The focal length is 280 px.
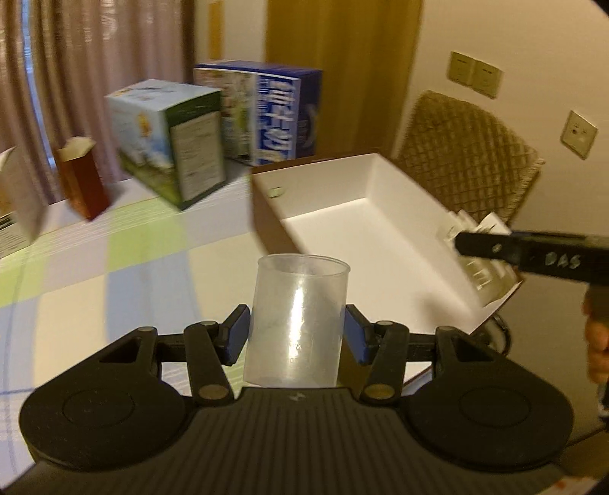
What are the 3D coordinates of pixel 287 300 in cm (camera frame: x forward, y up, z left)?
(13.4, -2.8, 0.5)

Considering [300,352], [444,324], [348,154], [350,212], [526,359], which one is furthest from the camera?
[526,359]

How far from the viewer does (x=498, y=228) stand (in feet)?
0.656

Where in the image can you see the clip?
(483,279)

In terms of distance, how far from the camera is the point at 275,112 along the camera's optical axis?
495 millimetres

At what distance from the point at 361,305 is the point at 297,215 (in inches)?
7.91

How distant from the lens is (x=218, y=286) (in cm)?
39.1

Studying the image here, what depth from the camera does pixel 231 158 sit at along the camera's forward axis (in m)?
0.634

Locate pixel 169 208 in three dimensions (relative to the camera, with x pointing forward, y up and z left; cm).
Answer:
(49.8, 6.3, 24.6)

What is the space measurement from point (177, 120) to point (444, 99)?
0.691 m

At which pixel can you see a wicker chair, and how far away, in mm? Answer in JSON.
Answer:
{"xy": [468, 152], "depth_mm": 634}

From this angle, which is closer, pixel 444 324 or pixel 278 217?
pixel 278 217

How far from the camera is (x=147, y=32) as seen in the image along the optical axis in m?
0.873

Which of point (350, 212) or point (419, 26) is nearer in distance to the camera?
point (350, 212)

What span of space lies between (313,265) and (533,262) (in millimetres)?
122

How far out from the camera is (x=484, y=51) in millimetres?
504

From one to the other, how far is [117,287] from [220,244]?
0.184 metres

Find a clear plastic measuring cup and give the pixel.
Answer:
[297,316]

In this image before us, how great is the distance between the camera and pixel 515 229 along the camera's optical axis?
2.053 ft

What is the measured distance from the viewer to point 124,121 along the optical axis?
0.442 metres
